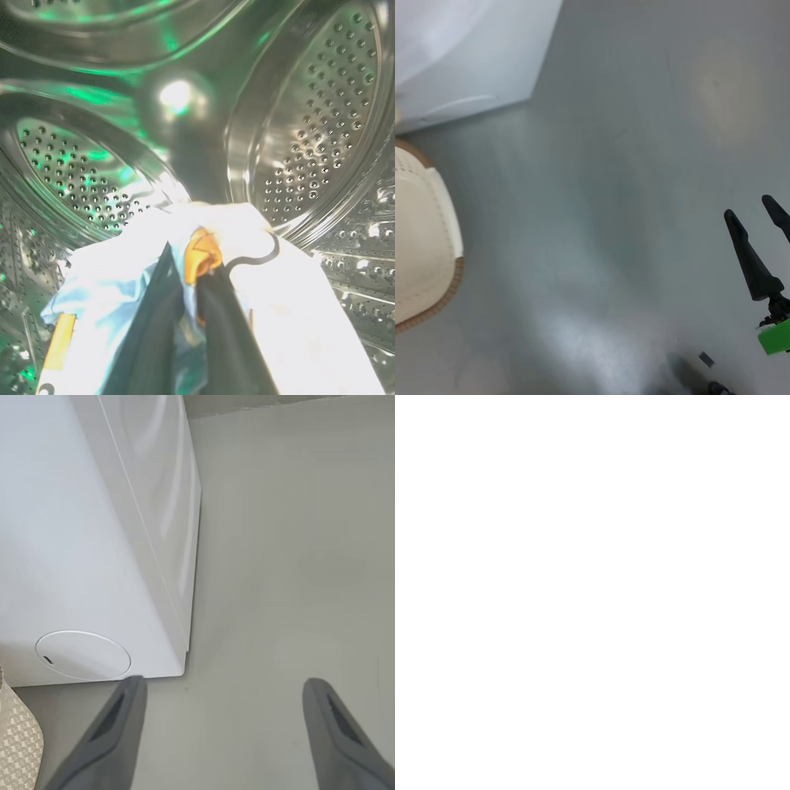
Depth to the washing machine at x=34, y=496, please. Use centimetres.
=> 29.3 centimetres
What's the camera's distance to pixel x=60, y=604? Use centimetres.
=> 38.1 centimetres
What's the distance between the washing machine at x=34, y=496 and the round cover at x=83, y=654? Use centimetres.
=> 20.4 centimetres
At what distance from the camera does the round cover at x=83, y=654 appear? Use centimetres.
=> 44.3 centimetres
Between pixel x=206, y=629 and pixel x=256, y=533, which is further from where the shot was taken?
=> pixel x=256, y=533
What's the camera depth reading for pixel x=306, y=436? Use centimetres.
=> 80.9 centimetres
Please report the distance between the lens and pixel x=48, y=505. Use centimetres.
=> 29.7 centimetres
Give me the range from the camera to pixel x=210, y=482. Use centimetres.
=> 76.7 centimetres
